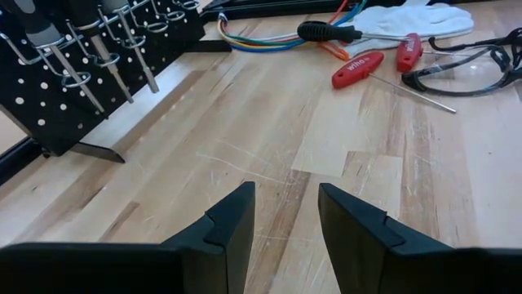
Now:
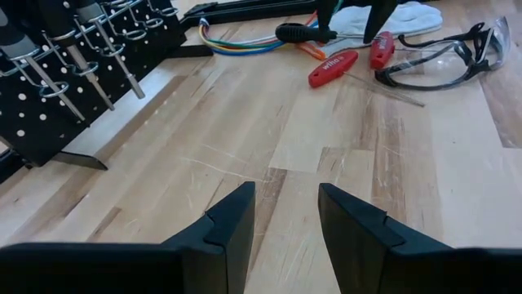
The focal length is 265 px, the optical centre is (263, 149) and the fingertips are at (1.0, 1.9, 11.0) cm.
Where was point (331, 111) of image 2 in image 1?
[356, 114]
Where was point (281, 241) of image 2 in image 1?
[305, 247]
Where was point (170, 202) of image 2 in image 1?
[188, 200]
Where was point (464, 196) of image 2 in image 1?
[503, 211]
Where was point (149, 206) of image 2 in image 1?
[167, 202]
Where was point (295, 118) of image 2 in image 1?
[318, 119]
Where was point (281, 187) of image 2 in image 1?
[305, 190]
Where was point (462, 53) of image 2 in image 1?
[498, 59]
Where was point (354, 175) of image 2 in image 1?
[381, 181]
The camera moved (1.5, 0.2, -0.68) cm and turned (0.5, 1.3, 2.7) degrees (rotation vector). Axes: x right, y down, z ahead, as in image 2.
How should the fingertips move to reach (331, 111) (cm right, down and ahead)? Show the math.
Same point in image 1: (356, 114)
Lens distortion: small
Corrected for the turn = (356, 114) rotated by (-0.5, -1.3, -2.7) degrees = (348, 112)
Shift in x = 348 - 331 = 17 px
Pixels from centre = 348 - 263 = 85 px
Depth = (focal length * move right - pixels from centre * move ahead) / shift = (265 * 1.5 - 85 * (-0.68)) / 17 = (397.5 - (-57.8)) / 17 = 455.3 / 17 = 26.8 cm
Right of the camera = (x - centre x) * depth / focal length = (331 - 263) * 26.8 / 265 = 6.9 cm
Down from the camera = (y - centre y) * depth / focal length = (111 - 149) * 26.8 / 265 = -3.8 cm
From the fingertips = (right, down, depth) - fingertips = (6.9, -3.8, 26.8) - (1.0, 1.9, 11.0) = (5.9, -5.7, 15.8) cm
If I closed now, would that point be between the fingertips? no
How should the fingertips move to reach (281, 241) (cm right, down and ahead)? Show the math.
Same point in image 1: (305, 247)
Lens distortion: small
Corrected for the turn = (305, 247) rotated by (-0.5, -1.3, -2.7) degrees = (304, 247)
Shift in x = 304 - 281 = 23 px
Pixels from centre = 304 - 263 = 41 px
Depth = (focal length * move right - pixels from centre * move ahead) / shift = (265 * 1.5 - 41 * (-0.68)) / 23 = (397.5 - (-27.88)) / 23 = 425.38 / 23 = 18.5 cm
Right of the camera = (x - centre x) * depth / focal length = (281 - 263) * 18.5 / 265 = 1.3 cm
Down from the camera = (y - centre y) * depth / focal length = (241 - 149) * 18.5 / 265 = 6.4 cm
From the fingertips = (right, down, depth) - fingertips = (1.3, 6.4, 18.5) - (1.0, 1.9, 11.0) = (0.3, 4.5, 7.5) cm
If I closed now, would that point be between the fingertips? no
